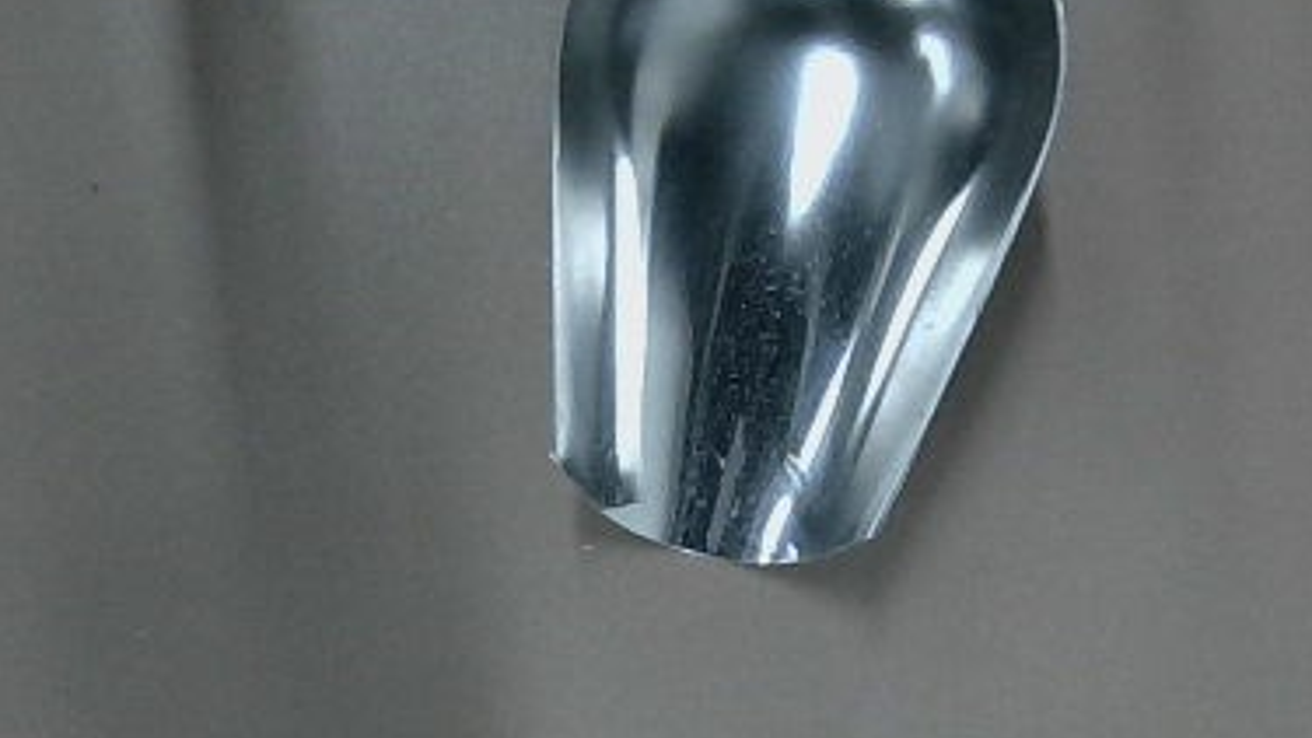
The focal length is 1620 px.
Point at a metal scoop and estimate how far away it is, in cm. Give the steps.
Location: (802, 222)
Edges: (553, 135), (1049, 158)
Size in pixels = √((1049 - 553)² + (158 - 135)²) = 497 px
Real size ≈ 9.9 cm
Depth = focal length × real size / size in pixels = 1620 × 9.9 / 497 = 32.3 cm
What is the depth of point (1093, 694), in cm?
35.2
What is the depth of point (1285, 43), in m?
0.350
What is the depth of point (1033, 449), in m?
0.351
